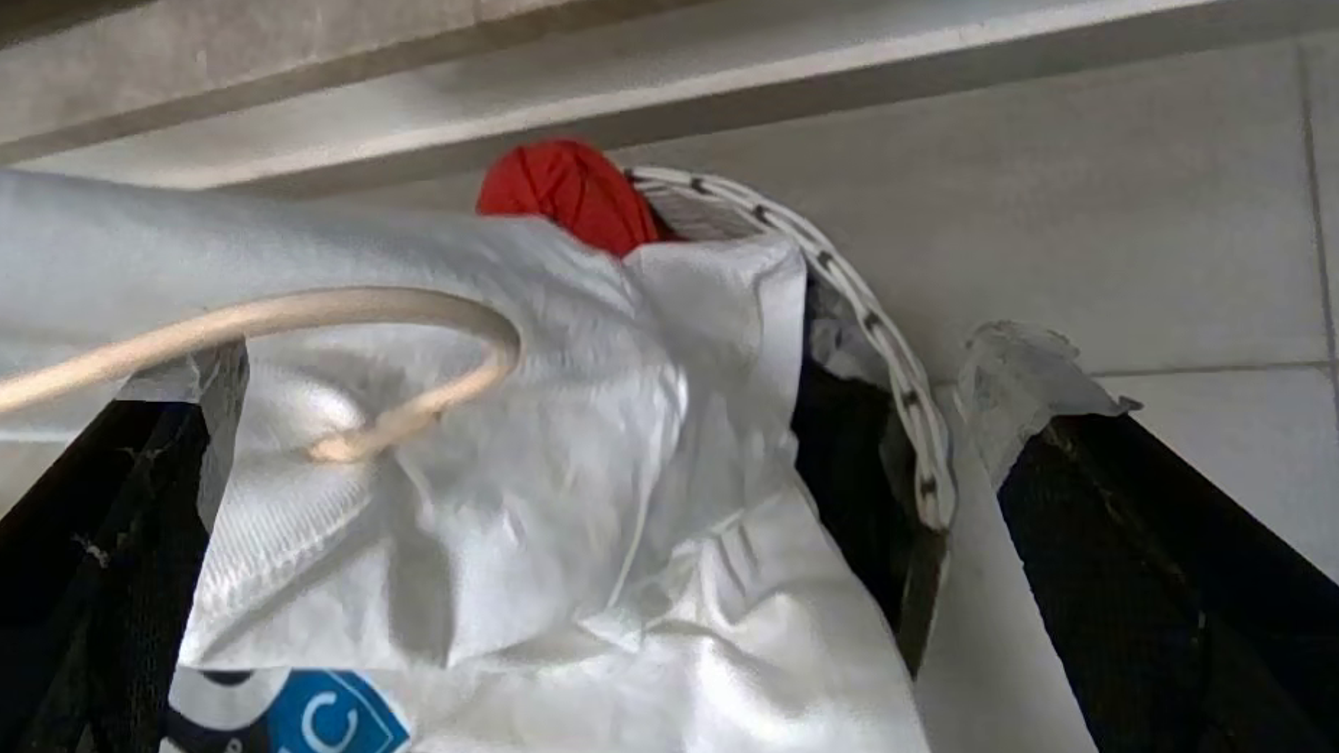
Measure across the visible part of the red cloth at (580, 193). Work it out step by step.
Real size ≈ 8.9 cm
Edges: (492, 166), (653, 215)
Size in the image = √((653 − 492)² + (215 − 166)²) = 168 px
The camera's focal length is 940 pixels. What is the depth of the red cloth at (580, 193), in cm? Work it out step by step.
Depth = focal length × real size ÷ size in the image = 940 × 8.9 ÷ 168 = 49.8 cm
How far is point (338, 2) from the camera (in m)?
0.721
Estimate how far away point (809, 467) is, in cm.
45.6
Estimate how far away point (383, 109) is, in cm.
84.8
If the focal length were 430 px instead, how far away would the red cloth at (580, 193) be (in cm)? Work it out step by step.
Depth = focal length × real size ÷ size in the image = 430 × 8.9 ÷ 168 = 22.8 cm
